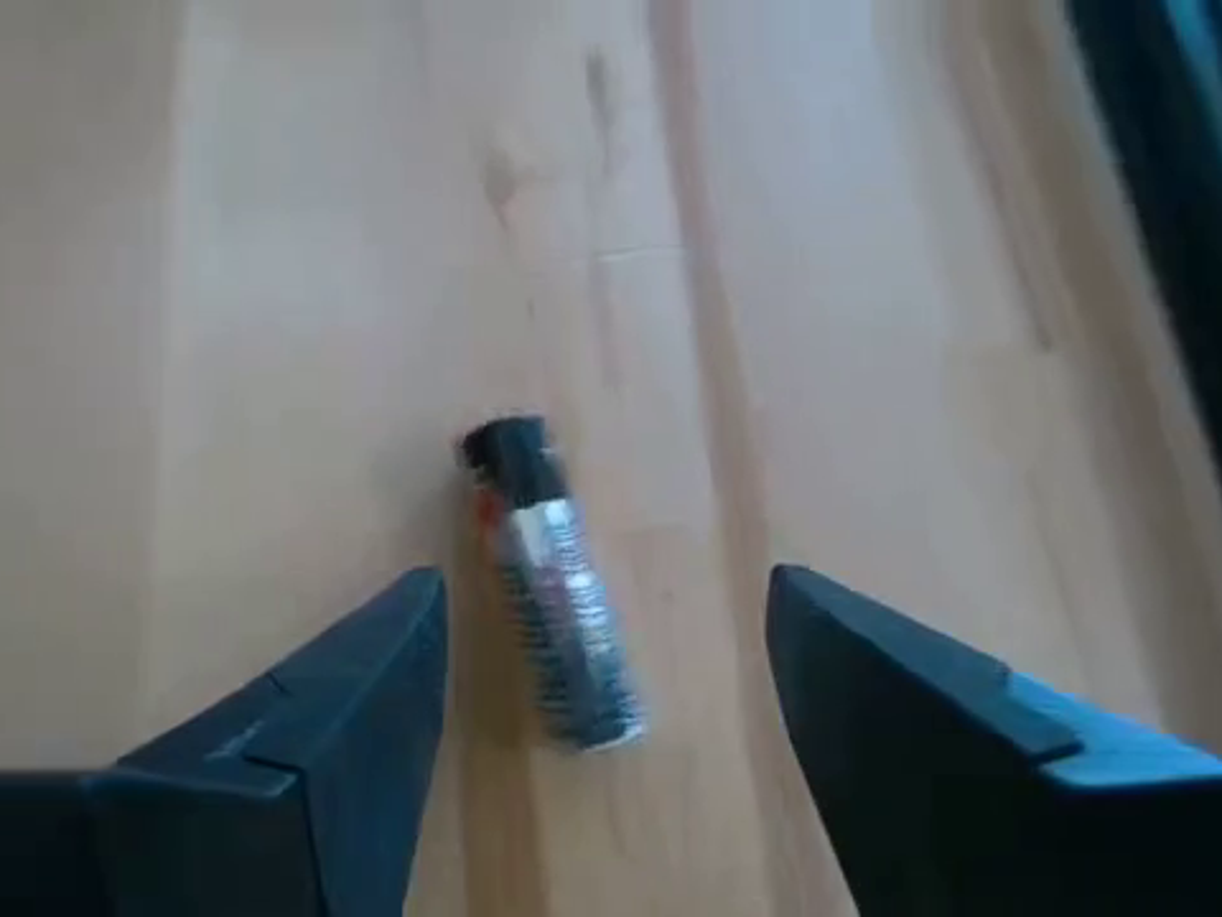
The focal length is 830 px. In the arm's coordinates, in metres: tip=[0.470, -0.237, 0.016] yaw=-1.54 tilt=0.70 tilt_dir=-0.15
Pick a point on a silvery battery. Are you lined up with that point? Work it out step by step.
Silvery battery: at (589, 704)
Where the gripper would land if lowered vertically: (608, 605)
Offset right in the image ≈ -0.003 m
Offset up in the image ≈ -0.014 m
Image right, in the arm's axes = (cos(yaw), sin(yaw)) = (cos(-1.54), sin(-1.54)) = (0.031, -1.000)
Image up, in the arm's axes = (-sin(yaw), cos(yaw)) = (1.000, 0.031)
Move = offset right × image right + offset up × image up = -0.003 × (0.031, -1.000) + (-0.014) × (1.000, 0.031) = (-0.014, 0.003) m
New position = tip + move = (0.470, -0.237) + (-0.014, 0.003) = (0.456, -0.234) m
Length of the move = √((-0.014)² + 0.003²) = 0.014 m
Lined up (within 0.02 m)? 0.014 < 0.02, so yes
